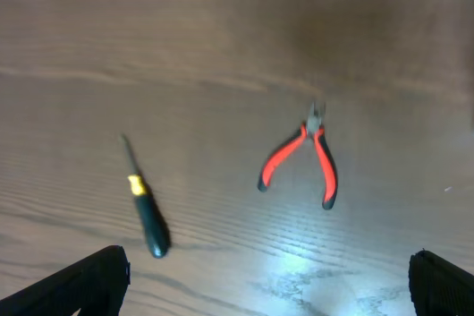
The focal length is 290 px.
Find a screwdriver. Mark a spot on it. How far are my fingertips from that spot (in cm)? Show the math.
Where the fingertips would meet: pixel (266, 264), depth ≈ 9.5 cm
Screwdriver: pixel (156, 234), depth ≈ 33.1 cm
Forward = object depth - fingertip depth = 33.1 - 9.5 = 23.6 cm
Right of the fingertips ≈ -12.8 cm
Down from the fingertips ≈ 4.9 cm
Distance = √(forward² + right² + down²) = √(23.6² + (-12.8)² + 4.9²) = 27.3 cm
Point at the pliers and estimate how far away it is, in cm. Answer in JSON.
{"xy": [312, 130], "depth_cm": 30.0}
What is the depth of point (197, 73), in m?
0.33
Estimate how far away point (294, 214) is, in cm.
31.5
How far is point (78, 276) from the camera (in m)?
0.07
